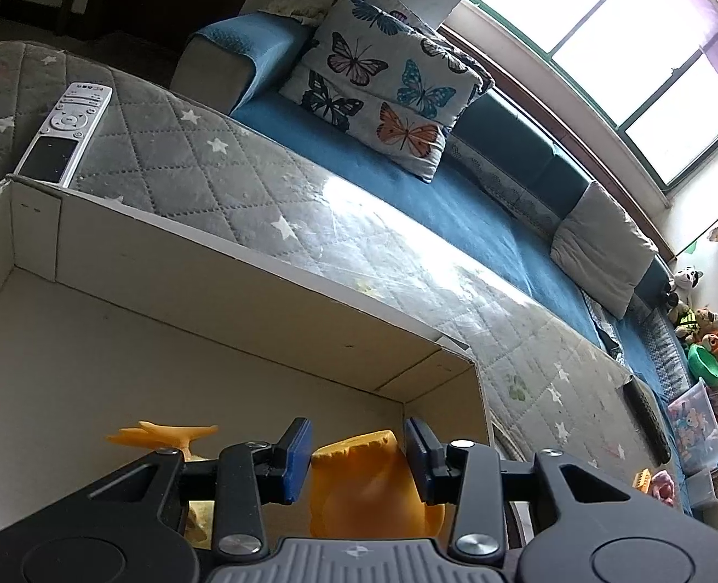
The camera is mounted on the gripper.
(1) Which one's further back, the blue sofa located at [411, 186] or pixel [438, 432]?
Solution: blue sofa located at [411, 186]
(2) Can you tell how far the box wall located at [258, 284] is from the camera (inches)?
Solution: 7.5
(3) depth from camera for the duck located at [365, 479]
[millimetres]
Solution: 131
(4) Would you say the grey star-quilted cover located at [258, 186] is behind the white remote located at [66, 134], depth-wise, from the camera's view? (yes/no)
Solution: yes
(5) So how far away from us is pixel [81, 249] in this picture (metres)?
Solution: 0.166
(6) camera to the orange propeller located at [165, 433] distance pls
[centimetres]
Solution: 13.8
